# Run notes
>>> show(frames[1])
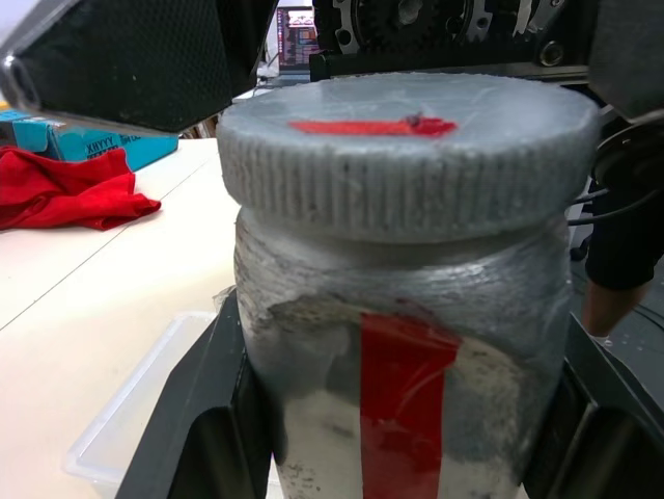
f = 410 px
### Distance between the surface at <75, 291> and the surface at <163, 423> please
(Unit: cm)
37.3 cm

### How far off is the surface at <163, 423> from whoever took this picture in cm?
5.7 cm

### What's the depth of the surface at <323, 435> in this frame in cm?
6.2 cm

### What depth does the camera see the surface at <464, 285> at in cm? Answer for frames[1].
5.3 cm

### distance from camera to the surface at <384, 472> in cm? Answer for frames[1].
6.1 cm

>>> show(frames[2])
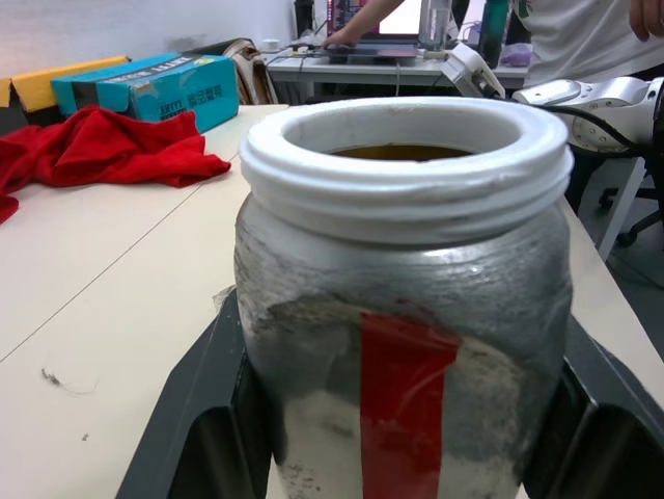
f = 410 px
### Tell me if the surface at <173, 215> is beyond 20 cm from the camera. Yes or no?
Yes

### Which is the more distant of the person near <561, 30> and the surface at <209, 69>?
The person near <561, 30>

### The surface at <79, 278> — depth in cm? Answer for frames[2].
34.5 cm

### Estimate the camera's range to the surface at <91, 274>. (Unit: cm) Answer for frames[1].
39.3 cm

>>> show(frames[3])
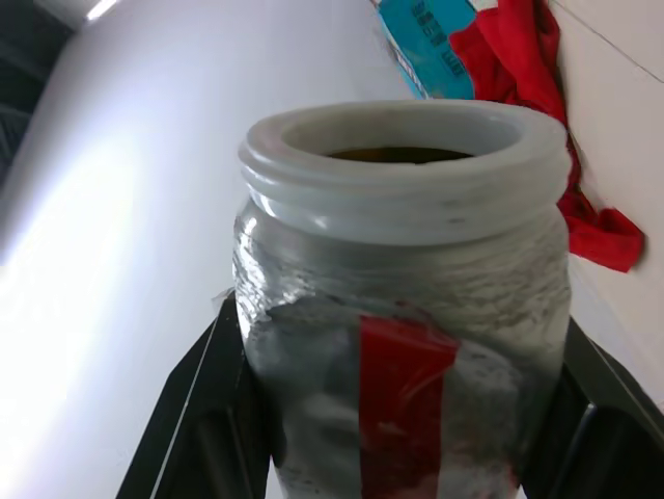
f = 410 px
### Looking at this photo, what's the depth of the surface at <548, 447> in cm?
6.4 cm

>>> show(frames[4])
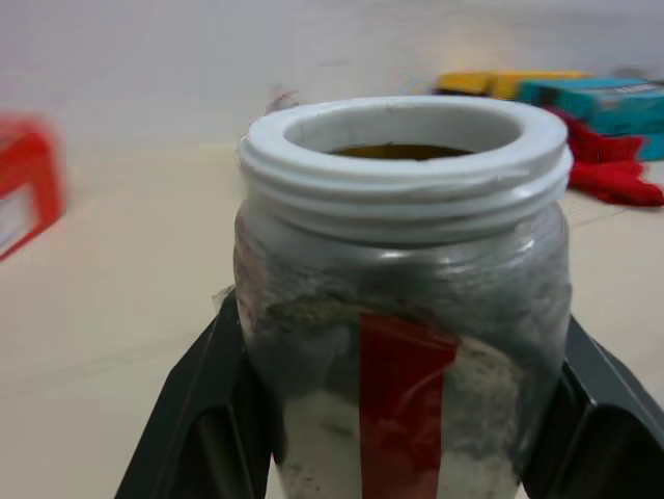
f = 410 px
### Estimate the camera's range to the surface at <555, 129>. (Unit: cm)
6.1 cm

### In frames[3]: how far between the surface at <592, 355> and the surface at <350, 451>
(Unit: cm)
4.2 cm

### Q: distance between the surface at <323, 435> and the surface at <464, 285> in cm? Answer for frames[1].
3.1 cm

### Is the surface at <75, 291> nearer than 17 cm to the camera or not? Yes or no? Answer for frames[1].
No

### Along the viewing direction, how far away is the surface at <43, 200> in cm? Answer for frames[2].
48.9 cm

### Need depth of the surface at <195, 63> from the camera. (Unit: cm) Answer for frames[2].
72.4 cm

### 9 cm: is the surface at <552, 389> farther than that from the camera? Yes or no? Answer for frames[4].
No

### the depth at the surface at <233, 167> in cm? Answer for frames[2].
56.0 cm

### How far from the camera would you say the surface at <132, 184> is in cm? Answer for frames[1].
56.9 cm

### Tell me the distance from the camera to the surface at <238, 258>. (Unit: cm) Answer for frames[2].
6.2 cm

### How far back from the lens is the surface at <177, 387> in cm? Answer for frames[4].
6.1 cm

